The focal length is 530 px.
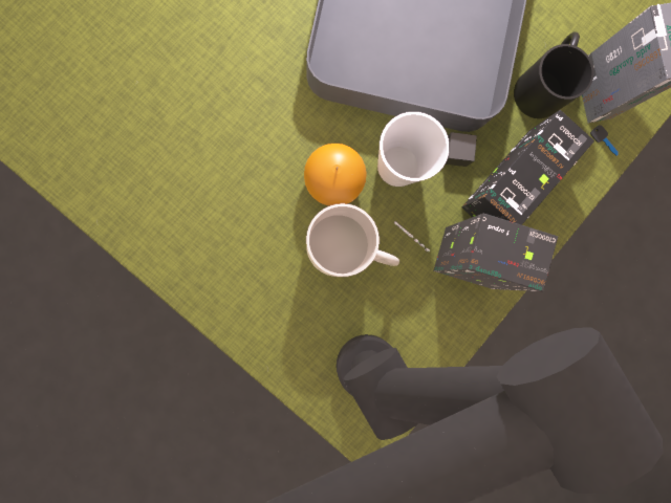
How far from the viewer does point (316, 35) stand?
0.76 meters

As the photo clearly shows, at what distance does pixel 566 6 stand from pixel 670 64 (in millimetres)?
235

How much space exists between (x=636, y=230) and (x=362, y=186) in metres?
1.31

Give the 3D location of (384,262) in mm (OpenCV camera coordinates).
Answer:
(66, 15, 722)

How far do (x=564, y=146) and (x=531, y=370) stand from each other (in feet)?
1.50

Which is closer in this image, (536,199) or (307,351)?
(536,199)

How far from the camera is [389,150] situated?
758 millimetres

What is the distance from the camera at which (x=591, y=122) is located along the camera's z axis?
779 millimetres

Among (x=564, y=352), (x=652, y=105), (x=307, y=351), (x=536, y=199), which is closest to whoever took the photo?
(x=564, y=352)

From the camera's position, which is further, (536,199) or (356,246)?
(356,246)

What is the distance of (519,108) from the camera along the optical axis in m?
0.78

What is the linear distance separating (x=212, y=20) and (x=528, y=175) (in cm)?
48.6

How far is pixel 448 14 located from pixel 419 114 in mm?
225

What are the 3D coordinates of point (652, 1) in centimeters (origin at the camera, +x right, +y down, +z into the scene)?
(47.4, -37.3, 79.8)

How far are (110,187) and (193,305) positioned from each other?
200 millimetres

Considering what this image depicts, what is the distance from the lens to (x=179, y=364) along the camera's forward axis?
1.55 metres

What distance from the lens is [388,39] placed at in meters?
0.77

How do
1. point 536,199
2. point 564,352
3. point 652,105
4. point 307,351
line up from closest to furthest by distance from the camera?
1. point 564,352
2. point 536,199
3. point 307,351
4. point 652,105

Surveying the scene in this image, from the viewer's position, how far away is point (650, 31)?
622 millimetres

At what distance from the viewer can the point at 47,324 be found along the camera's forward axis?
5.036 feet

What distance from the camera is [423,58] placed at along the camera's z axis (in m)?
0.77

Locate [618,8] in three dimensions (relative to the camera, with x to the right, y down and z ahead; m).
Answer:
(0.420, -0.361, 0.794)

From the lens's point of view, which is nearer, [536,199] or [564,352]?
[564,352]
